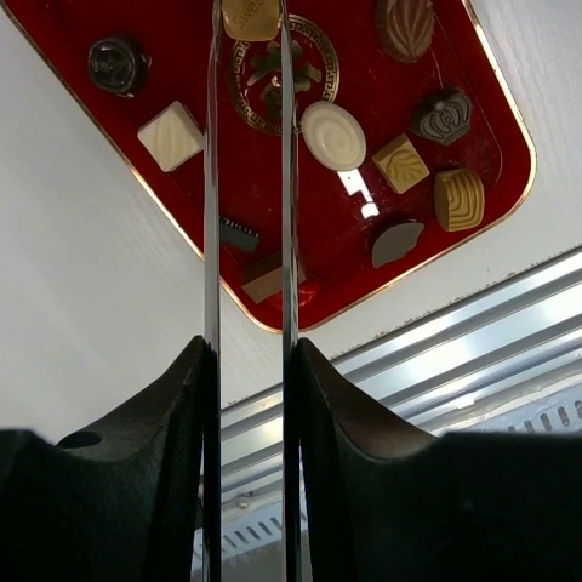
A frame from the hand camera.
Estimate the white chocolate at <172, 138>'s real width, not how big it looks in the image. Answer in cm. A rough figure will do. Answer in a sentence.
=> Edge to edge, the white chocolate at <172, 138> spans 3cm.
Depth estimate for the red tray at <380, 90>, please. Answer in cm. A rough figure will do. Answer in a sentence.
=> Looking through the camera, the red tray at <380, 90> is about 23cm away.
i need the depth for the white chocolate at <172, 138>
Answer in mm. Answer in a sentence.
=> The white chocolate at <172, 138> is at a depth of 232mm.
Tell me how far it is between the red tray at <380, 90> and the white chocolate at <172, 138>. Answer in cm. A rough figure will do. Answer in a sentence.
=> A straight line from the red tray at <380, 90> to the white chocolate at <172, 138> would be 10cm long.
